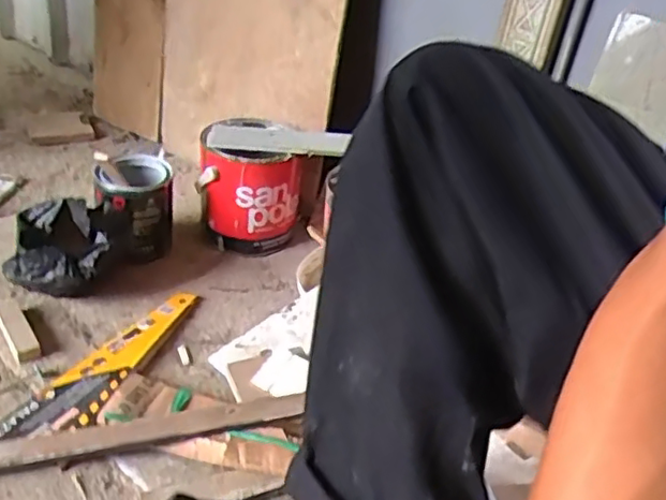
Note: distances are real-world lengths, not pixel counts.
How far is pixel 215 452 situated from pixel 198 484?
0.111ft

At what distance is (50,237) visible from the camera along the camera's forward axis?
843mm

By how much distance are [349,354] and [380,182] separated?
127mm

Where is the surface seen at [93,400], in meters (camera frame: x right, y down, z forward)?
(-0.259, 0.163, 0.722)

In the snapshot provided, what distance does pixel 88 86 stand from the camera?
1.608 m

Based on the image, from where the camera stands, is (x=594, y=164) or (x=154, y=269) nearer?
(x=594, y=164)

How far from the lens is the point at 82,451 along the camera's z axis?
0.656 metres

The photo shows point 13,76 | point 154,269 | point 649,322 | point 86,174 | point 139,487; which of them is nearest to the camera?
point 649,322

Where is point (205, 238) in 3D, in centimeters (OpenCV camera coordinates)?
(-19.2, -1.7, 101.1)

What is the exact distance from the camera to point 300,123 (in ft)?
3.690

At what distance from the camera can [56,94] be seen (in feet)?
4.844

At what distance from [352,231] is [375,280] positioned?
0.044 metres

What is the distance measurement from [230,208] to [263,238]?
72mm

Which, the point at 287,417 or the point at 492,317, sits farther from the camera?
the point at 287,417

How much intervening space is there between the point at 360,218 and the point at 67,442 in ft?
1.317

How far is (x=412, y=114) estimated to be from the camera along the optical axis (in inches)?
16.56

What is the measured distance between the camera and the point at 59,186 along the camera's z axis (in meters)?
1.194

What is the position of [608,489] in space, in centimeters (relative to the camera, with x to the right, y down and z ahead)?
(11.8, 10.3, 29.8)

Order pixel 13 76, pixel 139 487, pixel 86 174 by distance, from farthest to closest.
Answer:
pixel 13 76
pixel 86 174
pixel 139 487

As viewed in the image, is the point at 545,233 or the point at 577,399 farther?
the point at 545,233

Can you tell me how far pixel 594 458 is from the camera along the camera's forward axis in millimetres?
301

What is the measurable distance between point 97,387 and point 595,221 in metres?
0.554

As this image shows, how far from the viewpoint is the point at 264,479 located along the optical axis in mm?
665
